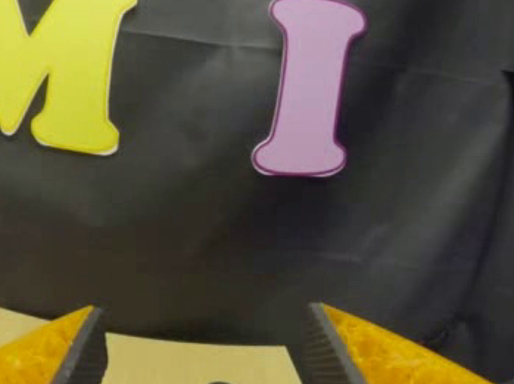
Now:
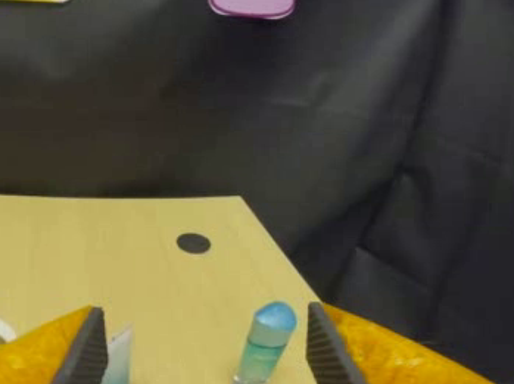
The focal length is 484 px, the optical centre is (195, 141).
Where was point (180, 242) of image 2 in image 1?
out of view
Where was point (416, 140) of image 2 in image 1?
[479, 288]
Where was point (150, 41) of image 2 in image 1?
[193, 195]
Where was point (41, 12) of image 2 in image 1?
[86, 161]
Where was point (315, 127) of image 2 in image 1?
[368, 280]
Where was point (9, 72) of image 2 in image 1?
[55, 215]
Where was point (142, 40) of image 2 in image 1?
[184, 193]
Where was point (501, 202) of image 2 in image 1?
out of view
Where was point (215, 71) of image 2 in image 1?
[260, 225]
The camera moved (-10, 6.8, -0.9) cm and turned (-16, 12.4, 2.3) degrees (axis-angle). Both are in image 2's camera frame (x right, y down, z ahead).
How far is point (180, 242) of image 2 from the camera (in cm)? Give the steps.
In image 1: out of view, so can't triangulate
Depth ≈ 78.6 cm
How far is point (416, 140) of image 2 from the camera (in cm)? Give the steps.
In image 1: (479, 288)
Lens distortion: too large to triangulate
Depth ≈ 100.0 cm
